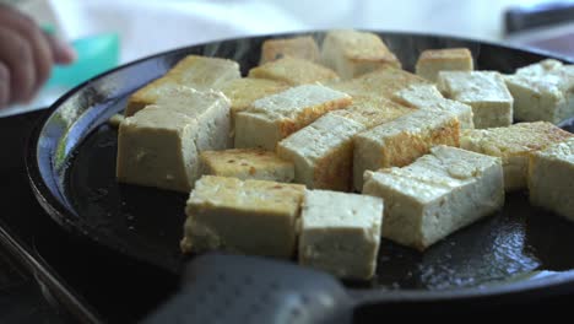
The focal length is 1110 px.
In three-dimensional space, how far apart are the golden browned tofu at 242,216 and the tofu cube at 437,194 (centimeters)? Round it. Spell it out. Six centimetres
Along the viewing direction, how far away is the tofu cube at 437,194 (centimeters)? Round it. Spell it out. Thirty-four centimetres
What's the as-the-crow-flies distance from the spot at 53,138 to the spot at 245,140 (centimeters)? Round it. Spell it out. Seven centimetres
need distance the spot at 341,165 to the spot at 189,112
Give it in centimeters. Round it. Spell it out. Six centimetres
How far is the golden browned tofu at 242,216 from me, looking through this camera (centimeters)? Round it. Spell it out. Thirty-two centimetres
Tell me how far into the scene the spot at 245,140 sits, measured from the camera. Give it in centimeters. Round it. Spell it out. Thirty-nine centimetres
